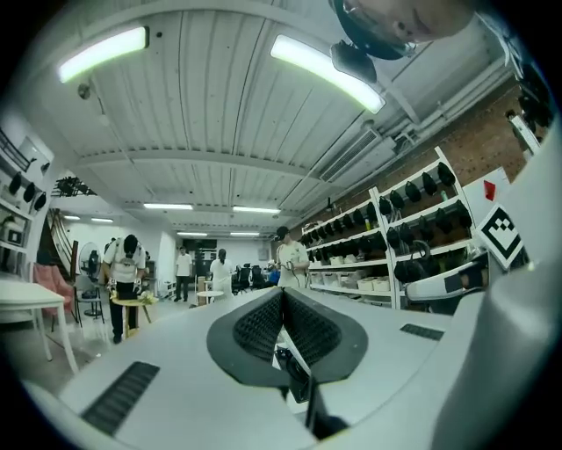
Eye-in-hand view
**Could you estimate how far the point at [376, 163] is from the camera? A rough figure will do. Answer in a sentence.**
Along the camera's viewing axis, the point at [376, 163] is 204 centimetres out.

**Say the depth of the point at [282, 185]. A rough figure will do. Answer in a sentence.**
The depth of the point at [282, 185] is 318 centimetres.

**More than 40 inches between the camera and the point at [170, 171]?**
yep

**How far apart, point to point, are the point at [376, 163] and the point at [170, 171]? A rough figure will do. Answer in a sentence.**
The vector from the point at [376, 163] to the point at [170, 171] has a length of 402 centimetres.

